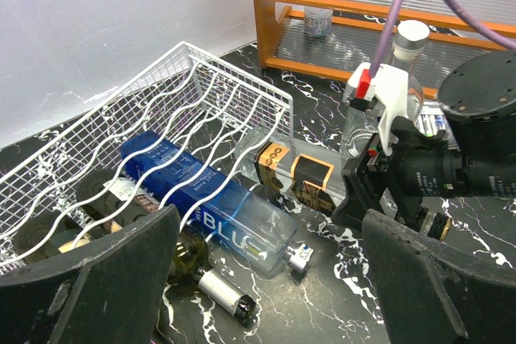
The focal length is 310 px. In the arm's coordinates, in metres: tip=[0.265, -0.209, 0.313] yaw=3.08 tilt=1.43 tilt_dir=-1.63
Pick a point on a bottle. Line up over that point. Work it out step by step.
Bottle: at (252, 226)
Spot straight below the gripper: (275, 308)
Gap right in the picture ≈ -0.028 m
Gap up in the picture ≈ 0.086 m
Picture right, in the arm's axes = (cos(yaw), sin(yaw)) = (cos(3.08), sin(3.08)) = (-0.998, 0.062)
Picture up, in the arm's axes = (-sin(yaw), cos(yaw)) = (-0.062, -0.998)
Move = gap right × picture right + gap up × picture up = -0.028 × (-0.998, 0.062) + 0.086 × (-0.062, -0.998) = (0.023, -0.088) m
Target = tip + move = (0.265, -0.209) + (0.023, -0.088) = (0.288, -0.297) m
Length of the move = √(0.023² + (-0.088)²) = 0.091 m
Already lined up (within 0.02 m)? 0.091 ≥ 0.02, so no
